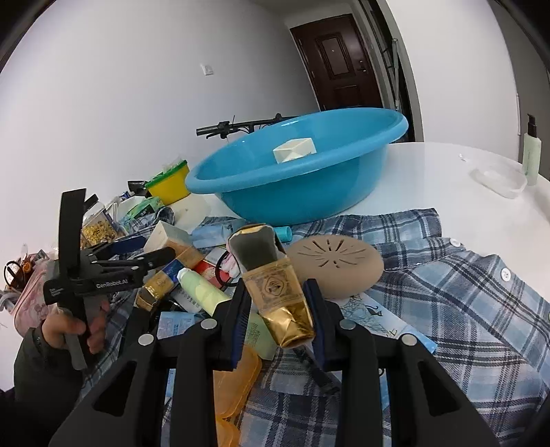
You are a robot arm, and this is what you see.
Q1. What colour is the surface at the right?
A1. White

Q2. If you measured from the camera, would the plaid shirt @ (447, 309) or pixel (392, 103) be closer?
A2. the plaid shirt @ (447, 309)

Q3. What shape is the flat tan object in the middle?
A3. Oval

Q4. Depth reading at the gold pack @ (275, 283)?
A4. 91 mm

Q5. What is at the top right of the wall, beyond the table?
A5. A dark brown door

